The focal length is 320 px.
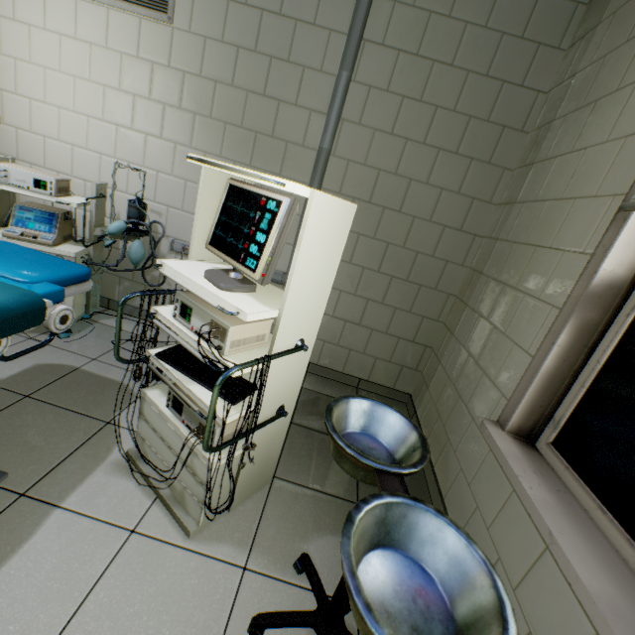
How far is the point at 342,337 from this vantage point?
2.90 metres

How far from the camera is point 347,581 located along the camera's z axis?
0.64 meters

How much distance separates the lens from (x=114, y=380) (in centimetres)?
217

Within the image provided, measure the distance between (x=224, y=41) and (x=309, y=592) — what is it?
3.37 meters

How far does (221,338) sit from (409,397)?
2.26m

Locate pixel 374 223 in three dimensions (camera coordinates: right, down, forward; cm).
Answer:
(46, -76, 257)

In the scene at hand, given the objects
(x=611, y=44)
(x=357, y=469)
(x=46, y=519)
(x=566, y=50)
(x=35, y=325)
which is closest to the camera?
(x=357, y=469)

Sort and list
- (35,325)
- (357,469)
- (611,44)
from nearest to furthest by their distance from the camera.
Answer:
(357,469)
(35,325)
(611,44)

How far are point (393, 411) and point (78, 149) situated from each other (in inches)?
127

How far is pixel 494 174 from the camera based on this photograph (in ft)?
7.77

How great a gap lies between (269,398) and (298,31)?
2529 millimetres

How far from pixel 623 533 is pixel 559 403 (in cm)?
50

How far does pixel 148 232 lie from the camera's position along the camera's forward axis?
8.63 feet

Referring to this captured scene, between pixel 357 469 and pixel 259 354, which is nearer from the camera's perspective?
pixel 357 469

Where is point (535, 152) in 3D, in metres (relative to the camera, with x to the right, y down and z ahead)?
(1.43, -1.09, 2.09)

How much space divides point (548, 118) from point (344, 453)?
96.8 inches

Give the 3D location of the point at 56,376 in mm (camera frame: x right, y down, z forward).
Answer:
(-1687, 381, 2049)

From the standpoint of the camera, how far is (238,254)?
1.19 m

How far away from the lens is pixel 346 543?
711mm

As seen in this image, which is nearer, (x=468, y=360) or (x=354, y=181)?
(x=468, y=360)

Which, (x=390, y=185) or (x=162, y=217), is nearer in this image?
(x=390, y=185)

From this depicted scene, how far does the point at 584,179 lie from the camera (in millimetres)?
1530

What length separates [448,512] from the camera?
1.79 meters
